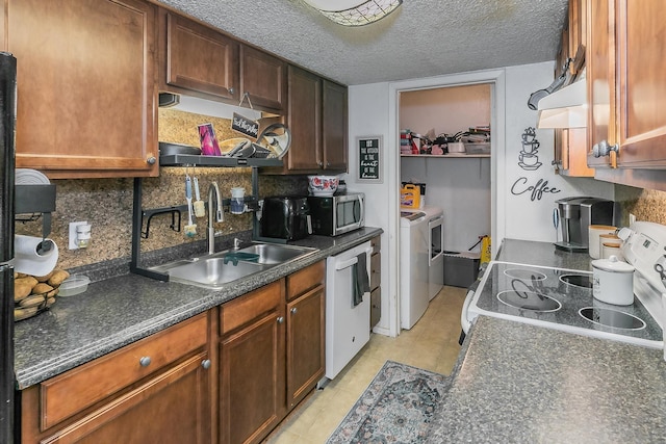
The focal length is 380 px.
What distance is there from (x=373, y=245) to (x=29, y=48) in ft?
7.72

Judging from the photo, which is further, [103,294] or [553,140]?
[553,140]

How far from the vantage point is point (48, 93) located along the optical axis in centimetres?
128

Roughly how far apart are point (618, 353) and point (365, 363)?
1.94 metres

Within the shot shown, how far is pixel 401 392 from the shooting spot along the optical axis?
2381mm

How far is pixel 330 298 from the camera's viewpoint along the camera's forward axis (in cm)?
239

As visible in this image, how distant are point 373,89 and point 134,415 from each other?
2.72 meters

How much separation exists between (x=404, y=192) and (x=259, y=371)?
2.65 meters

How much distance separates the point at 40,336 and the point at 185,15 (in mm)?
1458

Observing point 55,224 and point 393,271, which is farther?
point 393,271

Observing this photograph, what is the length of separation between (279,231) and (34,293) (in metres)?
1.42

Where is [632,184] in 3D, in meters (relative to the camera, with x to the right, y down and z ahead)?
(0.58, -0.07, 0.73)

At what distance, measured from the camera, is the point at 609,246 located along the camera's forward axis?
1.85 metres

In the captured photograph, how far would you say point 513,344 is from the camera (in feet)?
3.55

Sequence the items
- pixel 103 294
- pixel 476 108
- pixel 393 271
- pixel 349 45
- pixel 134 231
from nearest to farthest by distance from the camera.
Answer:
pixel 103 294 < pixel 134 231 < pixel 349 45 < pixel 393 271 < pixel 476 108

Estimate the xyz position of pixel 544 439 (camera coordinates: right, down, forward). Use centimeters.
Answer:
(39, 40, 69)

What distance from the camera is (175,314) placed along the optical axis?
4.44 ft

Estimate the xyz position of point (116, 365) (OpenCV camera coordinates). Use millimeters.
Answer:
(-675, 447, 1180)

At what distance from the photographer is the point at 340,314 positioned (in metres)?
2.49

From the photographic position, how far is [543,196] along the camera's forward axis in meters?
2.58

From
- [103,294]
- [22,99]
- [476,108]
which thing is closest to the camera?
[22,99]

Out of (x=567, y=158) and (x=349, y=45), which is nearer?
(x=567, y=158)

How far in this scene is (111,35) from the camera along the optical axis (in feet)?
4.82
